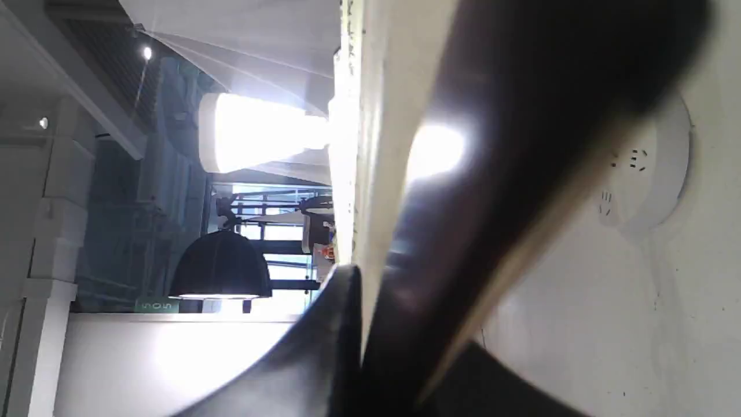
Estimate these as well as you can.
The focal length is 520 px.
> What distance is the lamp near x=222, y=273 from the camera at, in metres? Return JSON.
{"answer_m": 4.196}
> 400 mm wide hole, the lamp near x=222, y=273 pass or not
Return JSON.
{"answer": false}
